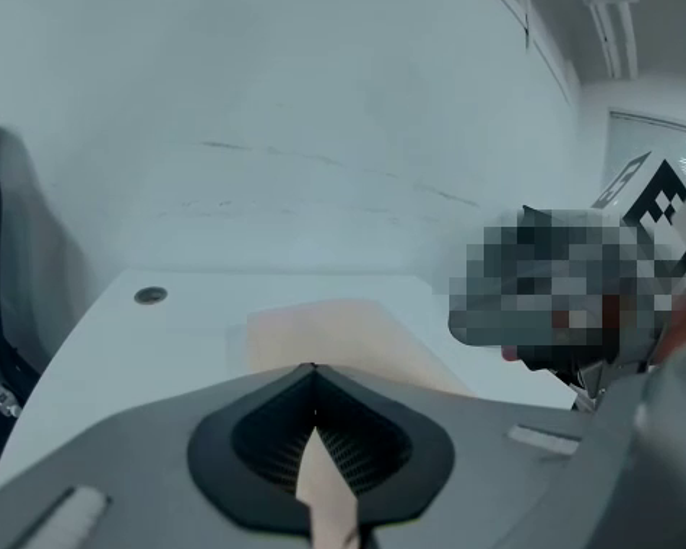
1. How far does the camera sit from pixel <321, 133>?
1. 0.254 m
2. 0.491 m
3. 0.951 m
2.
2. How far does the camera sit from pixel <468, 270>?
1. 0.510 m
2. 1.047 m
2.
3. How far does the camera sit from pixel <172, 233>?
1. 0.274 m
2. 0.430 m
2.
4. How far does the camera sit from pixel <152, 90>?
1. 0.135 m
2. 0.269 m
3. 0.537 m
2.
